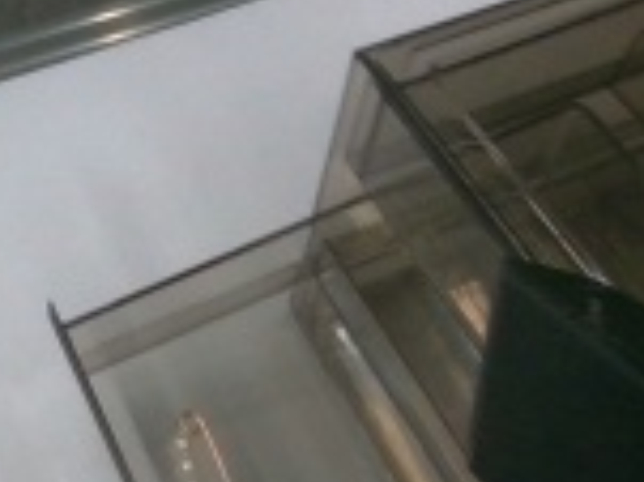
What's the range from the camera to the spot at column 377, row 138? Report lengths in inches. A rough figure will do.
8 in.

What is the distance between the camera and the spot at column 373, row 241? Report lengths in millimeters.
Around 209 mm.

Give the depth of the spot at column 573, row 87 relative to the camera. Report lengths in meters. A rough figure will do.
0.22 m, roughly.

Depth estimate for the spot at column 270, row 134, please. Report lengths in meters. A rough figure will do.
That's 0.31 m.

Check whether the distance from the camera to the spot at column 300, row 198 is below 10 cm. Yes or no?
no

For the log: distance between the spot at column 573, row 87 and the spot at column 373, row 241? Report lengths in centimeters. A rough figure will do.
Approximately 6 cm.

